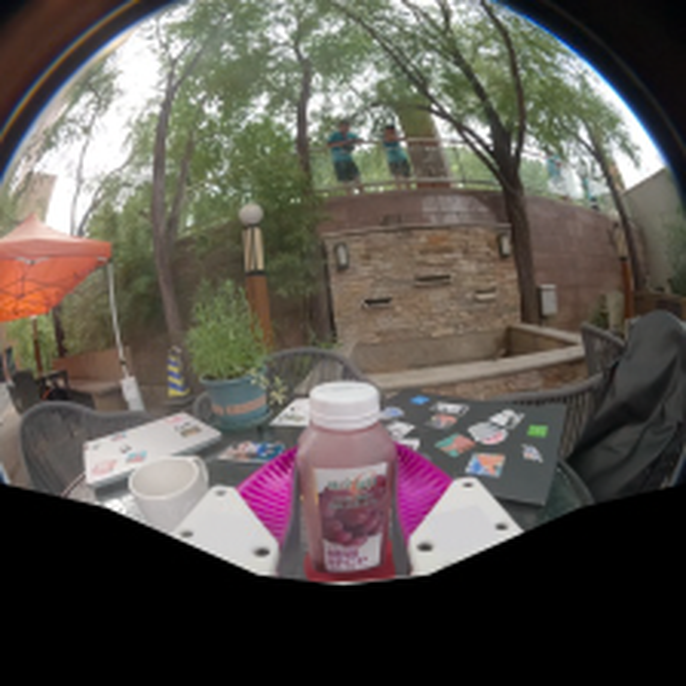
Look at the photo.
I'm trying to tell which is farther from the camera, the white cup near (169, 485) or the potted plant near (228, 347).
potted plant
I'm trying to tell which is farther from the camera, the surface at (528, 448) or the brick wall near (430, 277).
brick wall near (430, 277)
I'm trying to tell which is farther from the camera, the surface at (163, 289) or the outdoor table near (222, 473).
surface at (163, 289)
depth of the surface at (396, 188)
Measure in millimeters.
2944
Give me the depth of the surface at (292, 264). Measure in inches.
102.3
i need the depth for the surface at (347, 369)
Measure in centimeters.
102.3
